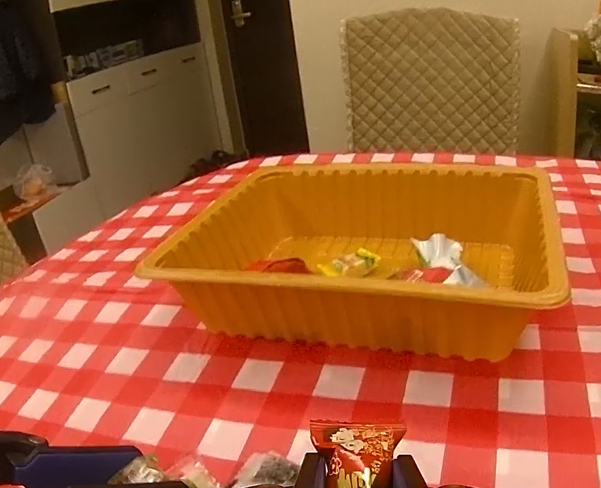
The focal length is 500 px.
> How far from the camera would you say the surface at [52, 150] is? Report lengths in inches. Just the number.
88.9
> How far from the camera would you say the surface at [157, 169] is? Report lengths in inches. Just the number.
110.3
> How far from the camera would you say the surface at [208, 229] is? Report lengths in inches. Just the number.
15.7
